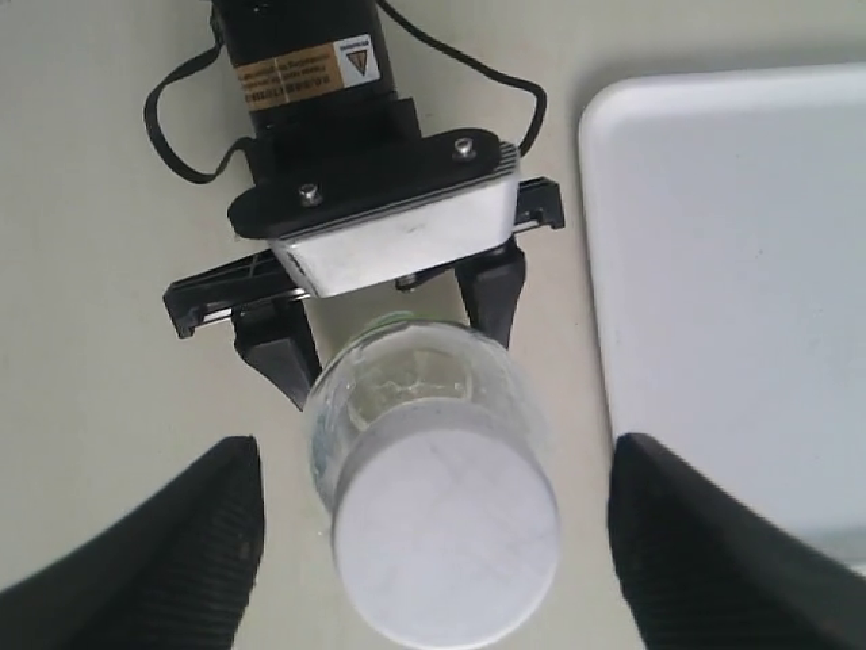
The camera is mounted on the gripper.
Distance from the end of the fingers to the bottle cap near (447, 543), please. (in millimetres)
Something like 12 mm.
